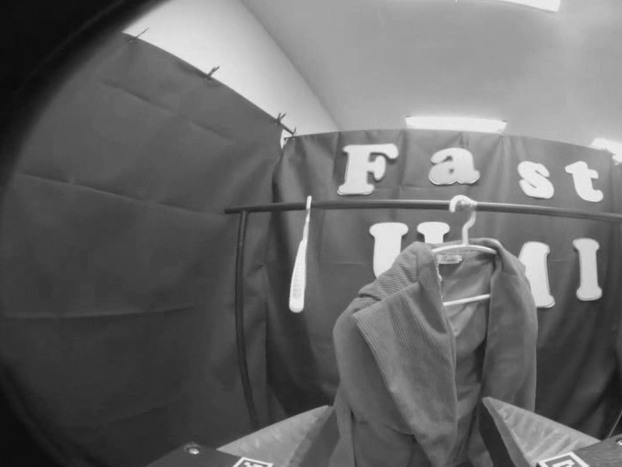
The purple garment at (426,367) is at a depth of 291 mm.
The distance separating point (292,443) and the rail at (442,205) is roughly 424 mm.
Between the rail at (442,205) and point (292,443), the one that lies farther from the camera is the rail at (442,205).
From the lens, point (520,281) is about 353 mm away.
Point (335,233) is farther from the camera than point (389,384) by 878 mm.
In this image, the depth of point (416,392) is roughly 286 mm.
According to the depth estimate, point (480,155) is 1027 mm from the camera.
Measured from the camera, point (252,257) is 1187 mm away.
